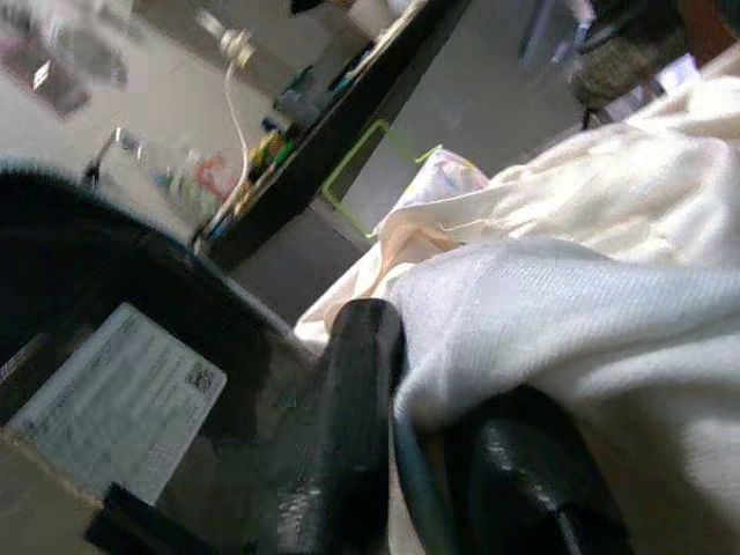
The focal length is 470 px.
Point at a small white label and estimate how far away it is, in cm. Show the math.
Location: (117, 416)
Edges: (72, 477), (172, 337)
Span in the image = sqrt((172 - 72)**2 + (477 - 337)**2) = 172 px
Actual span ~ 6.1 cm
Depth = focal length * actual span / span in the image = 470 * 6.1 / 172 = 16.7 cm
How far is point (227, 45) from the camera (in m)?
0.963
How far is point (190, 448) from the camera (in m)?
0.184
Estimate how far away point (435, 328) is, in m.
0.070
